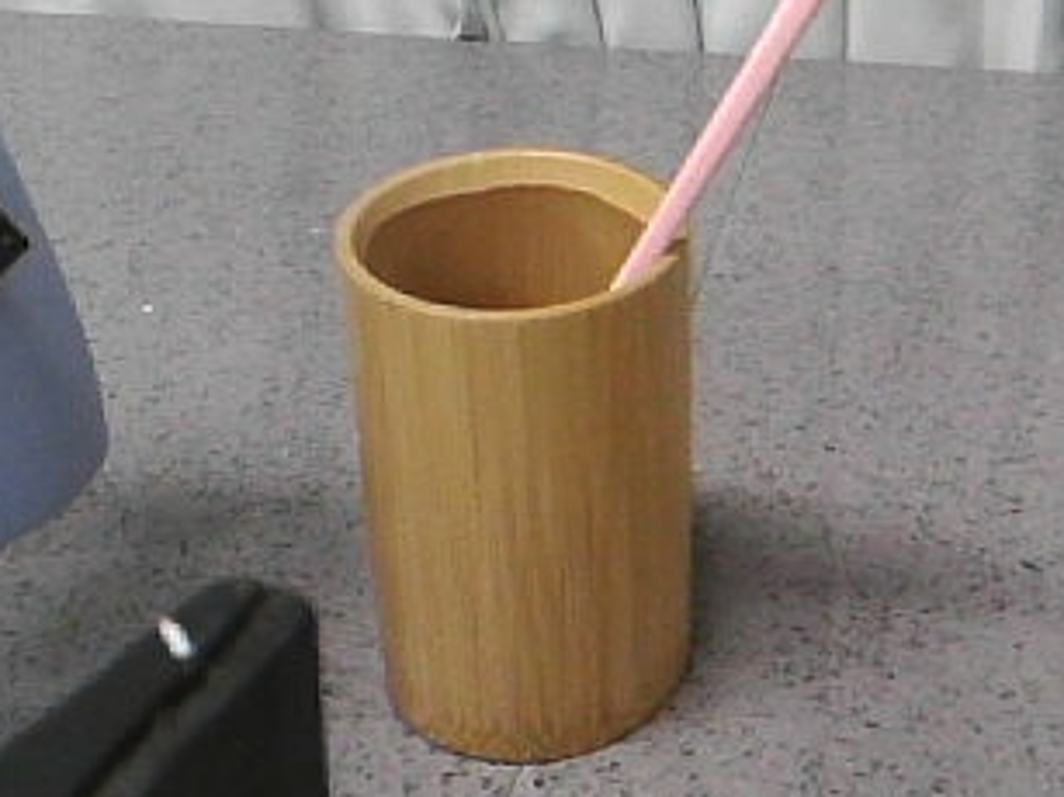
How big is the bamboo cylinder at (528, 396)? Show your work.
Real size ≈ 15.0 cm
Edges: (500, 150), (569, 752)
Size in the image = √((569 - 500)² + (752 - 150)²) = 606 px
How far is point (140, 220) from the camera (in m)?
0.68
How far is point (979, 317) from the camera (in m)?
0.61
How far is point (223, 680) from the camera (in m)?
0.10
